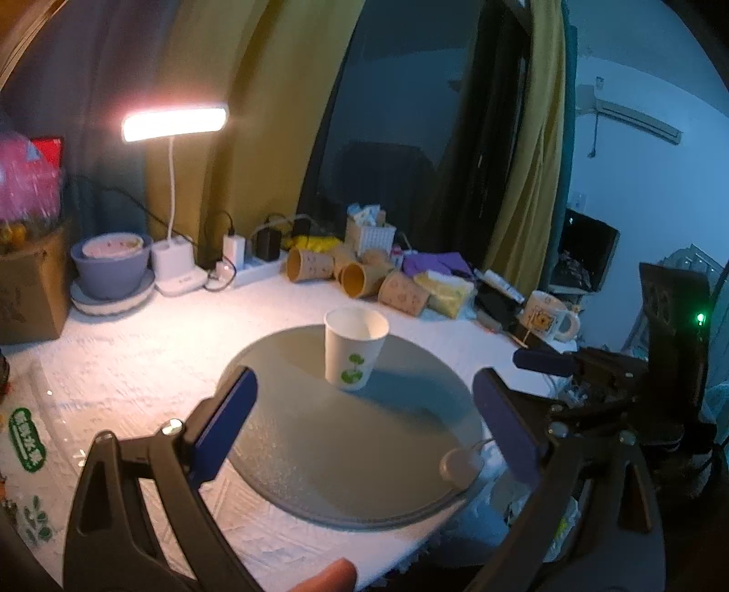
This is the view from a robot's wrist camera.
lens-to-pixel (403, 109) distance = 0.817 m
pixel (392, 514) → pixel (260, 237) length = 0.533 m
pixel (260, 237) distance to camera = 0.546 m
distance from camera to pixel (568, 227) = 1.535 m
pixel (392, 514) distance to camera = 0.179 m
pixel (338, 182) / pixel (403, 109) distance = 0.384 m
